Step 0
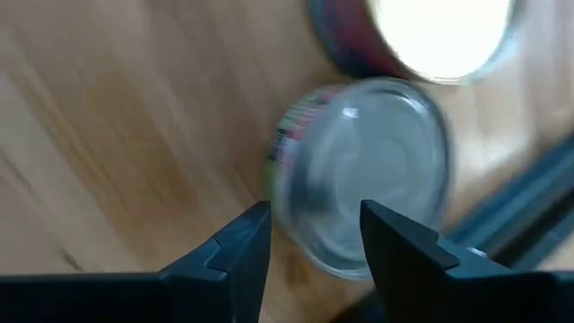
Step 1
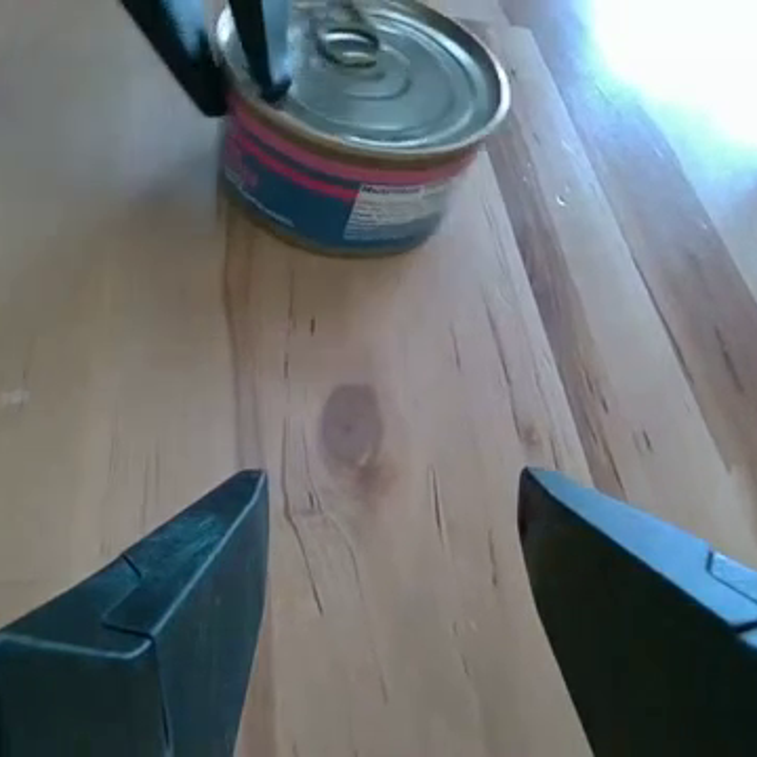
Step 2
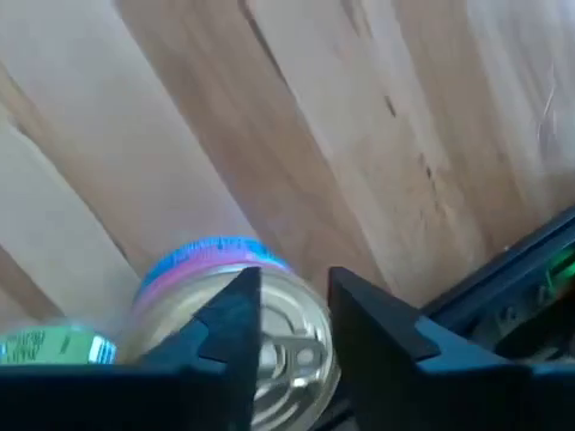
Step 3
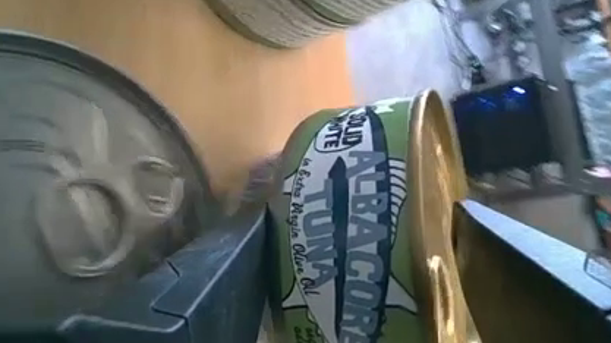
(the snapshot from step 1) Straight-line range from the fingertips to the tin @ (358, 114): 0.124 m.
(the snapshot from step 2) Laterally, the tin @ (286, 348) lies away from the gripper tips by 0.002 m left.
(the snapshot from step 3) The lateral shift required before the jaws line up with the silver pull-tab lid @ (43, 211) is 0.064 m left.
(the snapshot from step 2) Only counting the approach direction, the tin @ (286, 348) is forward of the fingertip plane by 0.026 m.
